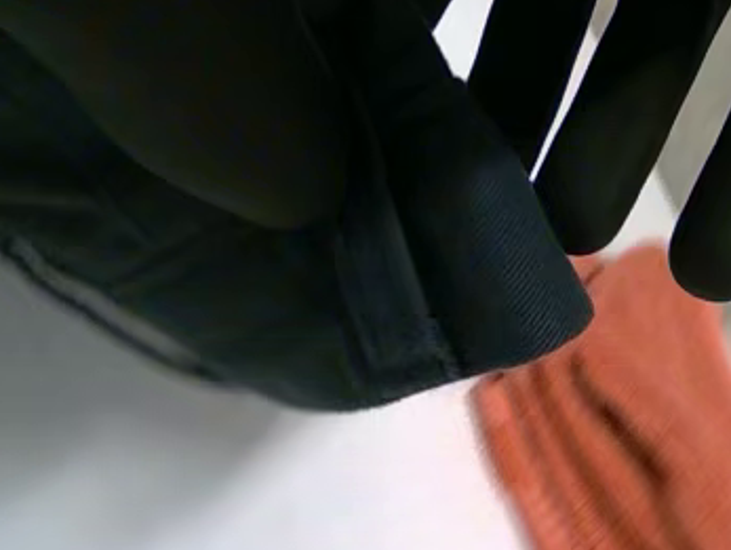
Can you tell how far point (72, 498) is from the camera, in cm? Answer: 20.6 centimeters.
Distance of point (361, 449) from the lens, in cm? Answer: 28.4 centimeters.
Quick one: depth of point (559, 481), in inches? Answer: 12.9 inches.
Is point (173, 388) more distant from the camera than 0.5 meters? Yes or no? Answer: No.
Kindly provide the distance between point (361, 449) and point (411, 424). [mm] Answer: 31 millimeters.
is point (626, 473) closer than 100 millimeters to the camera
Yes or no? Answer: No.
